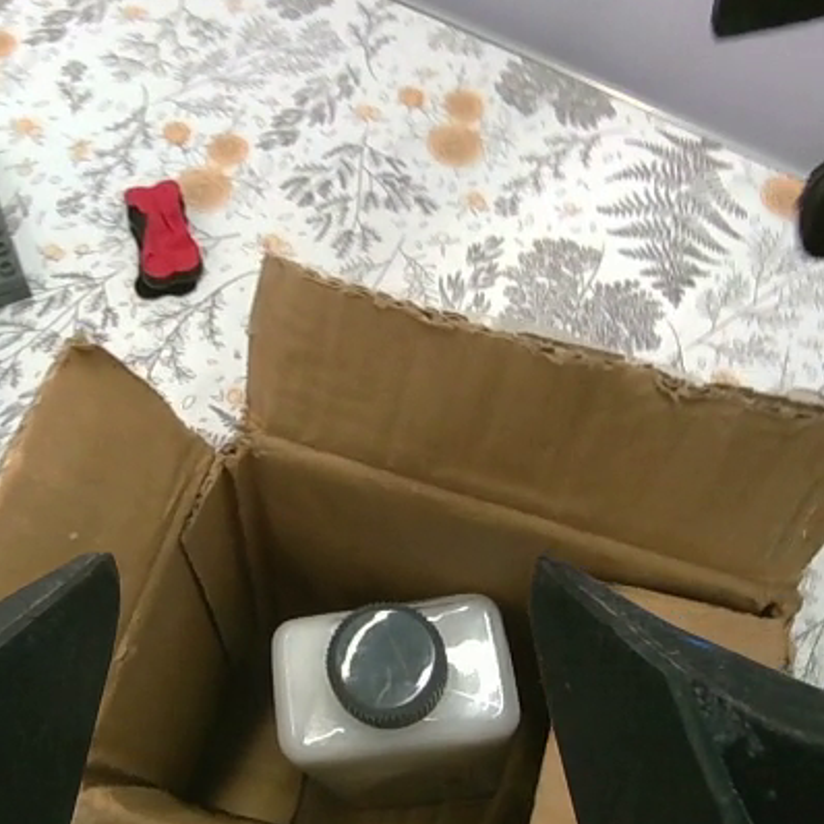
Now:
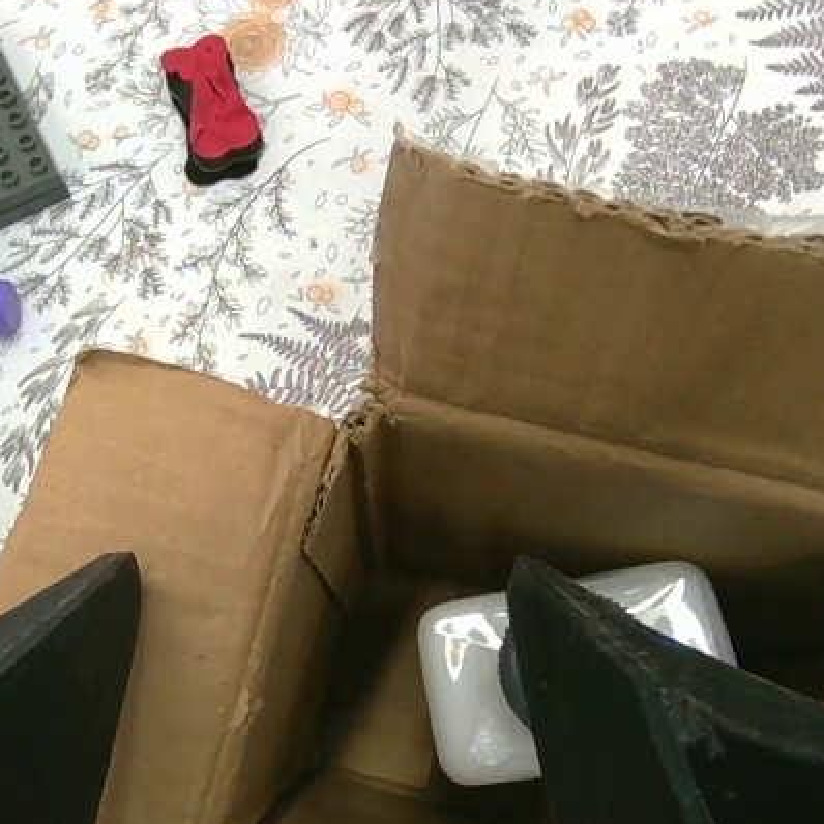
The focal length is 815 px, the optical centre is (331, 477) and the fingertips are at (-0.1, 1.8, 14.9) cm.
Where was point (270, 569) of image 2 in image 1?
[158, 548]
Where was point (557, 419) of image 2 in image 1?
[371, 456]
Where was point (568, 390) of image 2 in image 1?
[378, 433]
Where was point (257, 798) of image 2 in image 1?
[125, 750]
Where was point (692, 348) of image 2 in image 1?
[456, 405]
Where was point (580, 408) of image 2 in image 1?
[387, 448]
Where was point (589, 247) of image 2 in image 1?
[384, 330]
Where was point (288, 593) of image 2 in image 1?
[166, 570]
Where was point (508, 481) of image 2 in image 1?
[346, 511]
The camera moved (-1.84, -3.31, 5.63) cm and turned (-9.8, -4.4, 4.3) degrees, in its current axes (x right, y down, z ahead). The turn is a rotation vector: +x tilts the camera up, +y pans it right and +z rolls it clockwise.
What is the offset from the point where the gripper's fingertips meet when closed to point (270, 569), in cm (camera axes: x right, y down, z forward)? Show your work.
Same point in image 1: (158, 548)
Lens distortion: small
Without the rotation = (158, 548) rotated by (9.8, 4.4, -4.3) degrees = (223, 419)
Parallax in y = 419 − 569 = -150 px
Pixels from centre = 419 − 477 = -58 px
Depth = (focal length × move down − pixels from centre × move ahead) ÷ parallax = (815 × (-3.31) − (-58) × 5.63) ÷ (-150) = (-2697.65 − (-326.54)) ÷ (-150) = -2371.11 ÷ (-150) = 15.8 cm
Right of the camera = (x − centre x) × depth ÷ focal length = (270 − 331) × 15.8 ÷ 815 = -1.2 cm
Down from the camera = (y − centre y) × depth ÷ focal length = (569 − 477) × 15.8 ÷ 815 = 1.8 cm
Offset = (right, down, depth) − fingertips = (-1.2, 1.8, 15.8) − (-0.1, 1.8, 14.9) = (-1.1, 0.0, 0.9) cm
Between the fingers? maybe
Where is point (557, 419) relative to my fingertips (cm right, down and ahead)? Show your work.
Same point in image 1: (371, 456)
Lens distortion: small
Without the rotation = (371, 456) rotated by (9.8, 4.4, -4.3) degrees = (429, 308)
Parallax in x = 429 − 557 = -128 px
Pixels from centre = 429 − 331 = 98 px
Depth = (focal length × move right − pixels from centre × move ahead) ÷ parallax = (815 × (-1.84) − 98 × 5.63) ÷ (-128) = (-1499.6 − 551.74) ÷ (-128) = -2051.34 ÷ (-128) = 16.0 cm
Right of the camera = (x − centre x) × depth ÷ focal length = (557 − 331) × 16.0 ÷ 815 = 4.4 cm
Down from the camera = (y − centre y) × depth ÷ focal length = (419 − 477) × 16.0 ÷ 815 = -1.1 cm
Offset = (right, down, depth) − fingertips = (4.4, -1.1, 16.0) − (-0.1, 1.8, 14.9) = (4.5, -2.9, 1.1) cm
Between the fingers? no
